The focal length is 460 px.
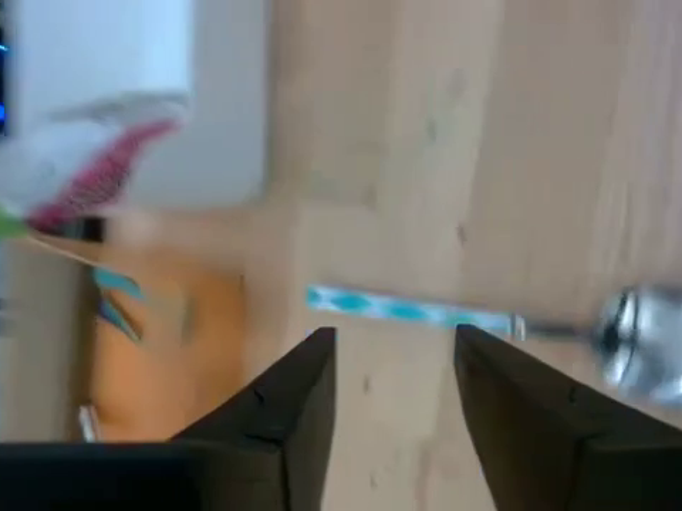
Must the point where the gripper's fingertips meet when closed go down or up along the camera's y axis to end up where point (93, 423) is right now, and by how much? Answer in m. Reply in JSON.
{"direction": "down", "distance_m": 0.113}

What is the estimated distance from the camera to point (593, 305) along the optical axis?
16.2 centimetres

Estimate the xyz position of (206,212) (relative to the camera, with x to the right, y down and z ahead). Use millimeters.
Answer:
(-85, -27, 294)

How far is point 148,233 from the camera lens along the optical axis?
0.334 metres

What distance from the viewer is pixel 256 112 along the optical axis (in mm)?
254

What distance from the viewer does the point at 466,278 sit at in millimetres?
191

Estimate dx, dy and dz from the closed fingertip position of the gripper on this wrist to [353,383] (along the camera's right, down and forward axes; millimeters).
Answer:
(-6, 43, 116)

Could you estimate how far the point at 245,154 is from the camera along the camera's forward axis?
249 mm

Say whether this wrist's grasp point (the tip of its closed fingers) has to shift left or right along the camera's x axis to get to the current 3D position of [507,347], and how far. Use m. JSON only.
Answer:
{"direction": "right", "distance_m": 0.021}

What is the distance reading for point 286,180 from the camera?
9.95 inches

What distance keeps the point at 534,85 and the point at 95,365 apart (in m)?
0.368

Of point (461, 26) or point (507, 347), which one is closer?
point (507, 347)

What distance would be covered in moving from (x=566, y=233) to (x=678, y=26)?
0.075 meters

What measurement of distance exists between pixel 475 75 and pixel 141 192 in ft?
0.497

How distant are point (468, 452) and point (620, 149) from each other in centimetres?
13.1

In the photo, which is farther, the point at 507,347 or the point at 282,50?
the point at 282,50

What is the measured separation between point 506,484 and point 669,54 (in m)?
0.151

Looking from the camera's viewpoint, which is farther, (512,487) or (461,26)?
(461,26)

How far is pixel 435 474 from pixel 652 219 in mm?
133

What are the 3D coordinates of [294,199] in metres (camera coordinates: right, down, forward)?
(-0.025, -0.030, 0.249)

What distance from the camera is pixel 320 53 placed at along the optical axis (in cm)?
23.9

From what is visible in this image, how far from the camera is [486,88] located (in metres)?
0.186

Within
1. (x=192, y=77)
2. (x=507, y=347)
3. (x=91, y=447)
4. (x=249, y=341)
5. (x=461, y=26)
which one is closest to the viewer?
(x=91, y=447)

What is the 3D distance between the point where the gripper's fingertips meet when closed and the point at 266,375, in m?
0.039

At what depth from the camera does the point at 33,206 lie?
184 millimetres

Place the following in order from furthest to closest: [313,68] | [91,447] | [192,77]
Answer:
1. [313,68]
2. [192,77]
3. [91,447]

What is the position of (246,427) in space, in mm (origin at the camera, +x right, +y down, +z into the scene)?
(-12, 23, 60)
